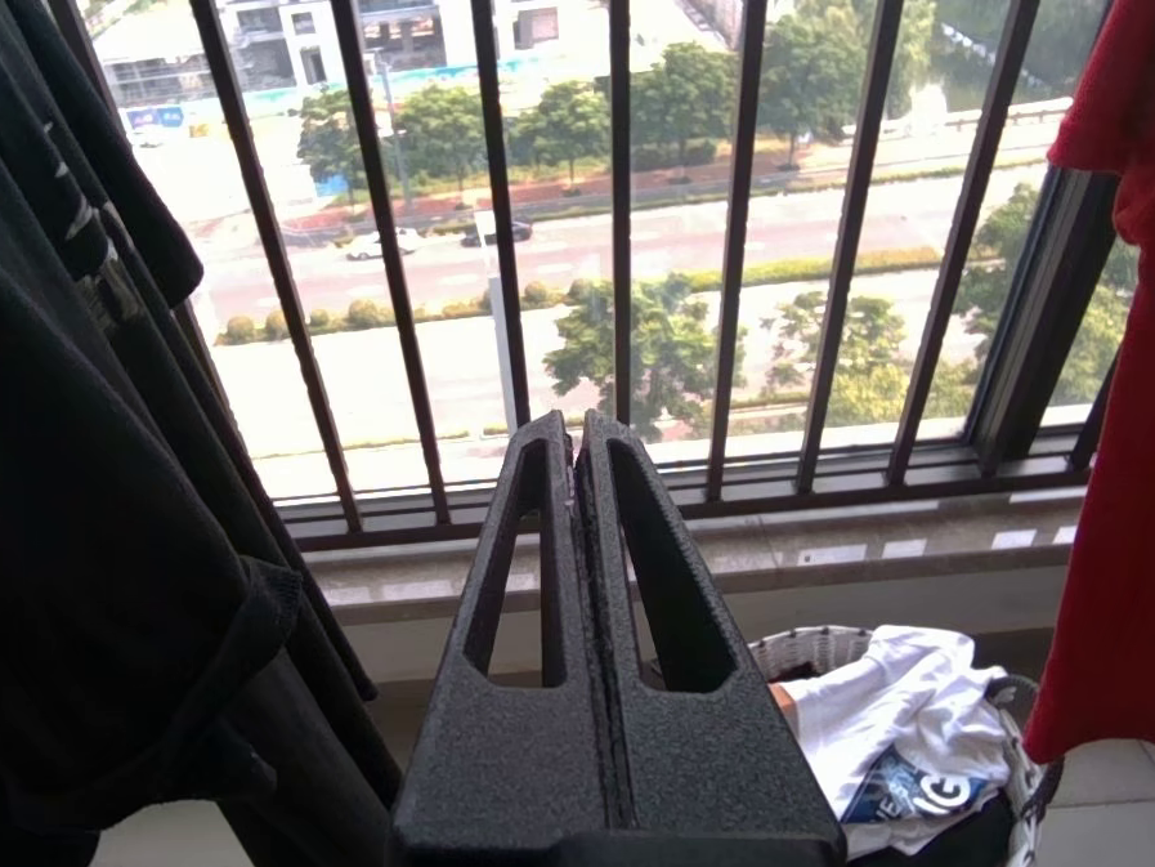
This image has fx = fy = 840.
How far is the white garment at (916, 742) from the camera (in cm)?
88.2
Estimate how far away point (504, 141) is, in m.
0.908
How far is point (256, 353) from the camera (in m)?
1.097
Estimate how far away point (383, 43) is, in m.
0.844
